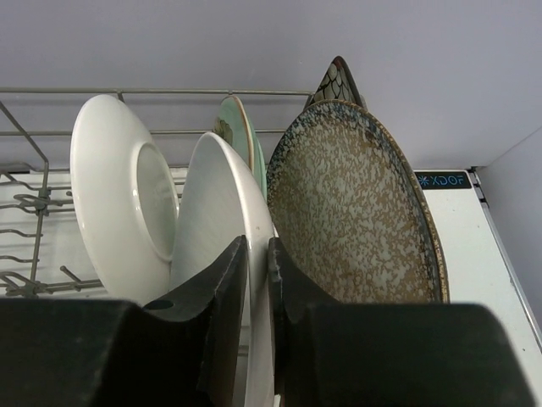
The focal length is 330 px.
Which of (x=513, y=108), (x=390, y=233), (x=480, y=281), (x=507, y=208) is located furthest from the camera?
(x=507, y=208)

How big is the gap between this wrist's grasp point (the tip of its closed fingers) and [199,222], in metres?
0.138

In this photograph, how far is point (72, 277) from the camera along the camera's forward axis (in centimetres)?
36.7

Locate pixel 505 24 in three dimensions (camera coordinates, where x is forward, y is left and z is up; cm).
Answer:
(32.5, -23.2, 18.2)

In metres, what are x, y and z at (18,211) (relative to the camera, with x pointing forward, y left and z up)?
(0.390, 0.301, -0.004)

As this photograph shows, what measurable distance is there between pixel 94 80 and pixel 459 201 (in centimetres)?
54.6

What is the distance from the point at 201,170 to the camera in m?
0.245

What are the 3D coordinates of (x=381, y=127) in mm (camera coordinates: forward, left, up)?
(180, -60, 44)

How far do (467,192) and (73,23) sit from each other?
1.925ft

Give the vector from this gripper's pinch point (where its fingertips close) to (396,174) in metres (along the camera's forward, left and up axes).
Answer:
(0.028, -0.074, 0.035)

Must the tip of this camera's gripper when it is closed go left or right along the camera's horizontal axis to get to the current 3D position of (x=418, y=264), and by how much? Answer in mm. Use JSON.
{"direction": "right", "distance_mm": 80}

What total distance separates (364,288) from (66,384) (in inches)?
7.98

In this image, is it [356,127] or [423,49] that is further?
[423,49]

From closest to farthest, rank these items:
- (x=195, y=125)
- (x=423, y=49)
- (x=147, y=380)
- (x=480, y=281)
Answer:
(x=147, y=380) < (x=423, y=49) < (x=195, y=125) < (x=480, y=281)

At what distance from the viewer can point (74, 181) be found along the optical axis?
21.4 cm

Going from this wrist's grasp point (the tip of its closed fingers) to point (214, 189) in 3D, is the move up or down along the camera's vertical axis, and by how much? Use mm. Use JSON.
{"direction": "up", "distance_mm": 30}

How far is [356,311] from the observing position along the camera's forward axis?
0.035 metres

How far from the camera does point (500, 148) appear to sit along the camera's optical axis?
539 millimetres

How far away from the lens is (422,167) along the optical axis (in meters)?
0.565

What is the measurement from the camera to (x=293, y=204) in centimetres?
32.3

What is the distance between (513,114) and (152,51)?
1.556 feet

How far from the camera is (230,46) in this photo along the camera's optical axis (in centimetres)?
30.9

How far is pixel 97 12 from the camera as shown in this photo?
0.261m

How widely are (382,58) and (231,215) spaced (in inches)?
9.73

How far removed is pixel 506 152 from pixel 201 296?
636 millimetres

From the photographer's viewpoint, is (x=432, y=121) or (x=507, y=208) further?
(x=507, y=208)

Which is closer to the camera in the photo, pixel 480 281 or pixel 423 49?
pixel 423 49
